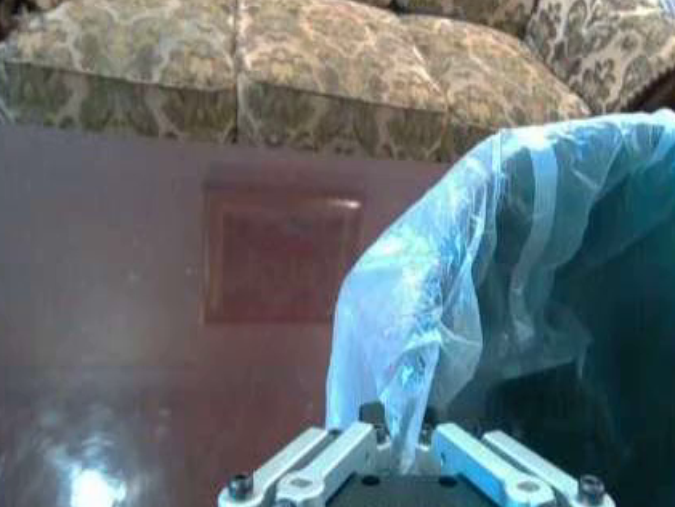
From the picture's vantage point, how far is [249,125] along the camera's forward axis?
1284 millimetres

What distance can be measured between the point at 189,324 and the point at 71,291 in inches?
5.69

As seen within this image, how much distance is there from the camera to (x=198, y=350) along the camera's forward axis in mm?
615

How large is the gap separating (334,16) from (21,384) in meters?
1.237

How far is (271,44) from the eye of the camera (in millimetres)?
1345

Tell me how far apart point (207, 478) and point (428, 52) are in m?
1.303

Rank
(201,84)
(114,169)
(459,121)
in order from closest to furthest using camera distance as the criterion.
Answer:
(114,169), (201,84), (459,121)

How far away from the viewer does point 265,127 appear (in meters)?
1.289

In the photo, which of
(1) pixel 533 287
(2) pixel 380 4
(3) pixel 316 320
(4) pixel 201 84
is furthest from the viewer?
(2) pixel 380 4

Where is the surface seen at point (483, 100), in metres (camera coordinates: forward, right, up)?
(1.415, 0.403, 0.320)

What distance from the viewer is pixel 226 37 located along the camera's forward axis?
1.351 metres

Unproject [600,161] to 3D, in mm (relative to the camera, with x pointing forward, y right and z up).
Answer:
(233, 121, 32)

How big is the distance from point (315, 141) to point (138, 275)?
0.694 meters

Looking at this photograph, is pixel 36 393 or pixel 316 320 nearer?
pixel 36 393

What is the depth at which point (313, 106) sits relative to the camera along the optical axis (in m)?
1.283

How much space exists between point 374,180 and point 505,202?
28.38 inches

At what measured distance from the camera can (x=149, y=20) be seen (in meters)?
1.289

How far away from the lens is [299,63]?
1297 mm

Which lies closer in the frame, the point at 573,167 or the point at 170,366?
the point at 573,167

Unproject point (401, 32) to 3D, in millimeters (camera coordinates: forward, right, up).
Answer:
(1629, 202, 526)

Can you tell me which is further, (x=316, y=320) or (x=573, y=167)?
(x=316, y=320)

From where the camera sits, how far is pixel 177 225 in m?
0.760

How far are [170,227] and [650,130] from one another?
0.652m
